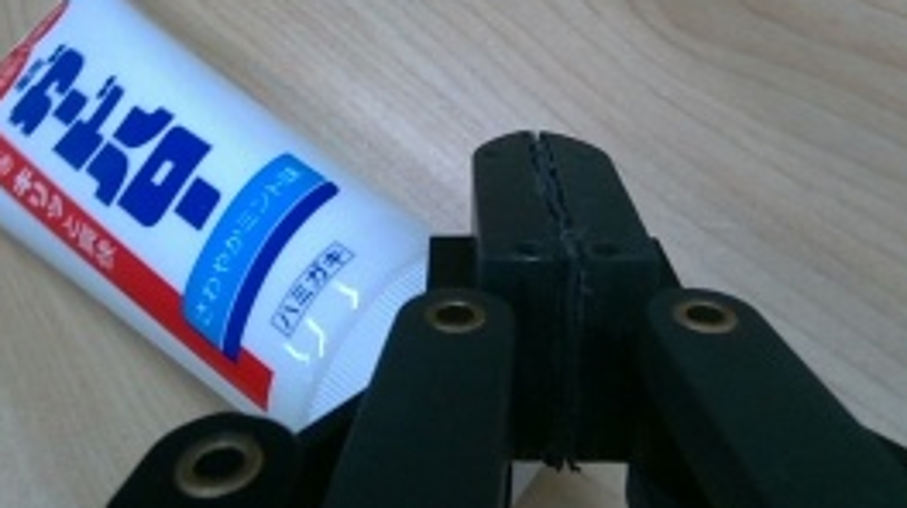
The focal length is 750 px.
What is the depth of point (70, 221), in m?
0.14
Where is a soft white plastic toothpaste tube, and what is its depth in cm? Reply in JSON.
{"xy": [166, 200], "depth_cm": 13.6}
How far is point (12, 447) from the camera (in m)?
0.14
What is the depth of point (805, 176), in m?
0.14
